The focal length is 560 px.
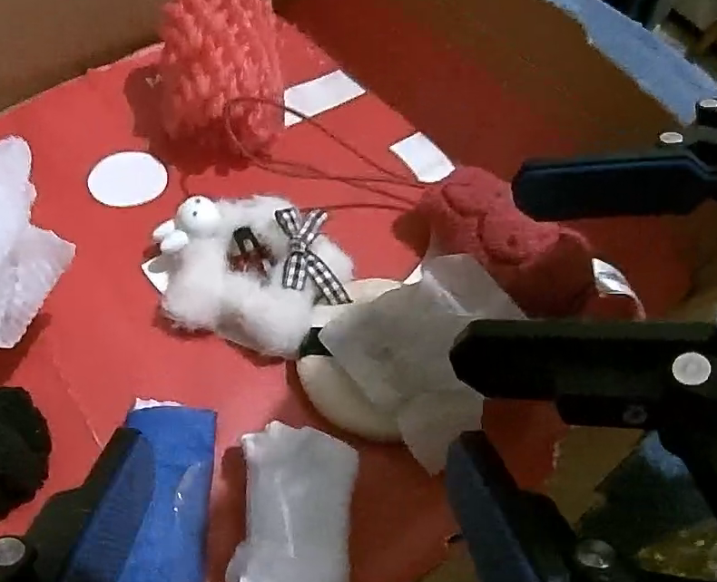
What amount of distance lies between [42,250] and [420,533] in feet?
0.43

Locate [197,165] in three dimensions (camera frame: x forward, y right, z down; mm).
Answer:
(213, -64, -51)

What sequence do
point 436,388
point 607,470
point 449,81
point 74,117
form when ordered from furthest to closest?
1. point 449,81
2. point 74,117
3. point 436,388
4. point 607,470

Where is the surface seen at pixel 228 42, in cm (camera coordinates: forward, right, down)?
(18.9, -4.6, -9.3)

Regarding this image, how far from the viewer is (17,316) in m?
0.13

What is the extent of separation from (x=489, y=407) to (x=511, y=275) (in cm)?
4.3

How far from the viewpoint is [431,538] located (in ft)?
0.48

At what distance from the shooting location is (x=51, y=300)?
0.546 ft

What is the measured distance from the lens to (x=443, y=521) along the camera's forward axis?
0.15 meters

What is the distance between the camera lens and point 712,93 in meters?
0.34

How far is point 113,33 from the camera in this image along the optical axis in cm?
22.5

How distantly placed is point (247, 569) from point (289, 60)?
0.23 m

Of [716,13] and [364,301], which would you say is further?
[716,13]

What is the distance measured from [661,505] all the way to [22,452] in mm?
206

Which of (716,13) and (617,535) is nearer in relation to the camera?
(617,535)

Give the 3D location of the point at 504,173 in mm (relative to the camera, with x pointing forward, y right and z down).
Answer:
(231, 63, -50)

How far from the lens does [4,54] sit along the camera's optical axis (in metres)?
0.19

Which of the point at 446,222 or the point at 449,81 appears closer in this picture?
the point at 446,222

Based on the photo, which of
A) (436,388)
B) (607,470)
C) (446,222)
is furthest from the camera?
(446,222)

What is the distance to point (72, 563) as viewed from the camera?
0.230 ft

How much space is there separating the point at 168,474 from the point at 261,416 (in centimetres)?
3.6

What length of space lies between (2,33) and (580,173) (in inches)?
8.90

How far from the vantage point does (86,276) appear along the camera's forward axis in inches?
6.86
